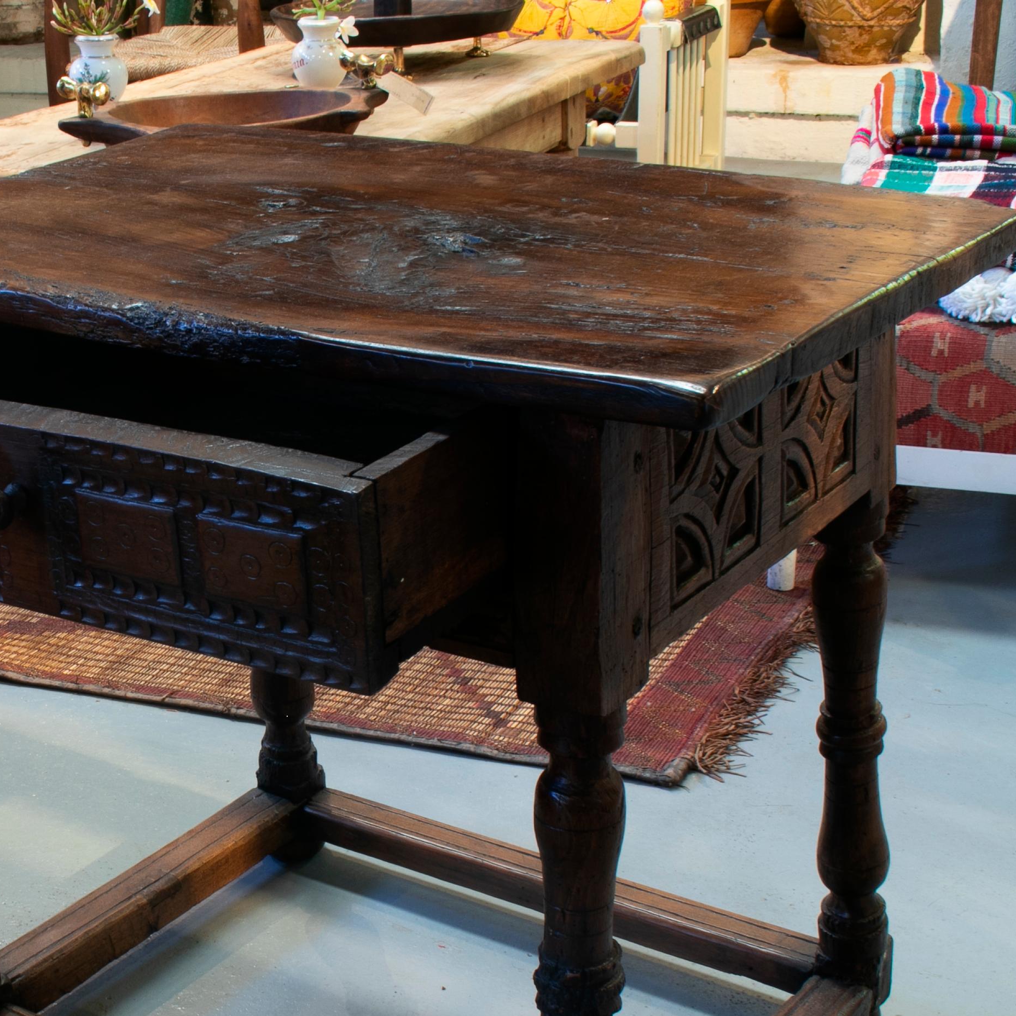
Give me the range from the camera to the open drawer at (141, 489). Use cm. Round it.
The depth is 183 centimeters.
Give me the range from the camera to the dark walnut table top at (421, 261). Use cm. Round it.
The depth is 202 centimeters.
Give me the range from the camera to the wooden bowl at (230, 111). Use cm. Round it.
The depth is 323 centimeters.
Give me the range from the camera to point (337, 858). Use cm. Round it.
The depth is 292 centimeters.
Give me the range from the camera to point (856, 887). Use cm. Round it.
The depth is 243 centimeters.
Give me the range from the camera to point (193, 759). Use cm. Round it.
The depth is 317 centimeters.
